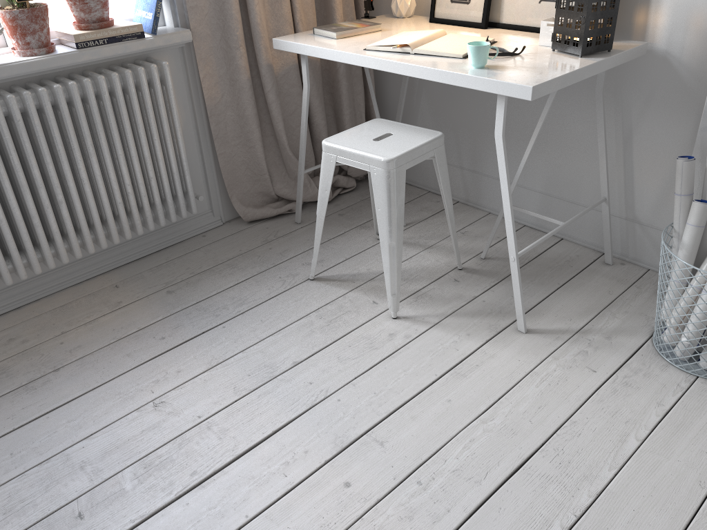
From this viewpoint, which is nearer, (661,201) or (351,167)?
(661,201)

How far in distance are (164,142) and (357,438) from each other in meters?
1.36

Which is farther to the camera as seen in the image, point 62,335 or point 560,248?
point 560,248

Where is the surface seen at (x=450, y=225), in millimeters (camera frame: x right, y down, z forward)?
(340, -132, 2147)

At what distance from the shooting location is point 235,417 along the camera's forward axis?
1674 millimetres

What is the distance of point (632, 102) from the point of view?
80.6 inches

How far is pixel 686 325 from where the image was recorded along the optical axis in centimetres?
171

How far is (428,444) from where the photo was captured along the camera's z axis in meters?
1.56

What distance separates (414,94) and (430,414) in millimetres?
1594

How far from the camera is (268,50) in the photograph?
2367 millimetres

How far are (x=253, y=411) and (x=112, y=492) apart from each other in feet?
1.31

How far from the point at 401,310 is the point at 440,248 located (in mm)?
454

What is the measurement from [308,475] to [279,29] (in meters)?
1.71

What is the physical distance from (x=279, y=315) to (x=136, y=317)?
495 mm

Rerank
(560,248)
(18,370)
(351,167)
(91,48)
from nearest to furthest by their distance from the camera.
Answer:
(18,370) → (91,48) → (560,248) → (351,167)

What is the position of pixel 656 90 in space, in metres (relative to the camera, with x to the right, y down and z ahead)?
(0.98, -0.56, 1.97)

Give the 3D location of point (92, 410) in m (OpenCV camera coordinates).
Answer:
(-0.73, 0.42, 1.72)

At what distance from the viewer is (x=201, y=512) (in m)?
1.42

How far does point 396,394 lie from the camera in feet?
5.65

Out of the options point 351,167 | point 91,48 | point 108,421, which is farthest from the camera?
point 351,167

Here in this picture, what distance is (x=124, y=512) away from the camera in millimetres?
1425

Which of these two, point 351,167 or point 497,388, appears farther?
point 351,167

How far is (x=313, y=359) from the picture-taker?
1871 millimetres
